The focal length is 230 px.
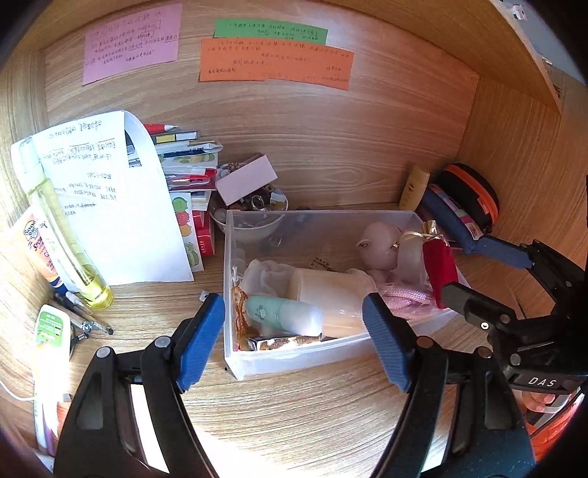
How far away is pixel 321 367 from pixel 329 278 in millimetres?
100

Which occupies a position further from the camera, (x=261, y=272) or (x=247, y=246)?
(x=247, y=246)

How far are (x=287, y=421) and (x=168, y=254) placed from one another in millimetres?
211

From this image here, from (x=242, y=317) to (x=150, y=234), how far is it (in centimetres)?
13.0

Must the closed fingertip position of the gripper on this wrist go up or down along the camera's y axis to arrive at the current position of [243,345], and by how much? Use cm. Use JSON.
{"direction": "down", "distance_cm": 4.3}

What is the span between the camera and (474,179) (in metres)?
0.33

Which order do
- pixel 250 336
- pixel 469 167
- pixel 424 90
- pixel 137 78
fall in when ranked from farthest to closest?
pixel 469 167, pixel 424 90, pixel 137 78, pixel 250 336

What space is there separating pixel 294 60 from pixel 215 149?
6.46 inches

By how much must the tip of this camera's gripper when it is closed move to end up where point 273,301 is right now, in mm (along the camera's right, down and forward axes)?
(-15, 11, 27)

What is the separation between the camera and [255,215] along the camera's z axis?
0.26m

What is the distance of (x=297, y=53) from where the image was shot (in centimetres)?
22.5

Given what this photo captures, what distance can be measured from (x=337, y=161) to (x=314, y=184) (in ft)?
0.18

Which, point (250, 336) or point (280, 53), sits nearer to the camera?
point (250, 336)

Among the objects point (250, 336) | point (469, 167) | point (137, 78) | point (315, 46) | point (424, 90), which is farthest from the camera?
point (469, 167)

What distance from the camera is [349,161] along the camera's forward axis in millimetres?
367

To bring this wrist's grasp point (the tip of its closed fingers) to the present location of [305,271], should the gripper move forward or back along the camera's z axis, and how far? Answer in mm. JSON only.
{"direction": "forward", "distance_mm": 50}

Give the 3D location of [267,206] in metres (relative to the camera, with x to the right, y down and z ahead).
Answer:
(-0.035, -0.042, 0.294)

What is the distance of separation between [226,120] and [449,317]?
37.1 centimetres

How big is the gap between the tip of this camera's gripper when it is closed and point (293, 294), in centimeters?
4.2

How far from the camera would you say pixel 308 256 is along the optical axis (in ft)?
1.01

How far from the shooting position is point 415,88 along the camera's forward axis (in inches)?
11.42

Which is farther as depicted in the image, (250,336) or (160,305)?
(160,305)

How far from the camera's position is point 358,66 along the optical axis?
0.833 ft

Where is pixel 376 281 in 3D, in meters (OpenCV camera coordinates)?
(0.093, 0.049, 0.239)

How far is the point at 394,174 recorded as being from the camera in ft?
1.36

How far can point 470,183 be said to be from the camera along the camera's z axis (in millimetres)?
332

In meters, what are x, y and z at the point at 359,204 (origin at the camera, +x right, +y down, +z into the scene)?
(0.132, -0.066, 0.438)
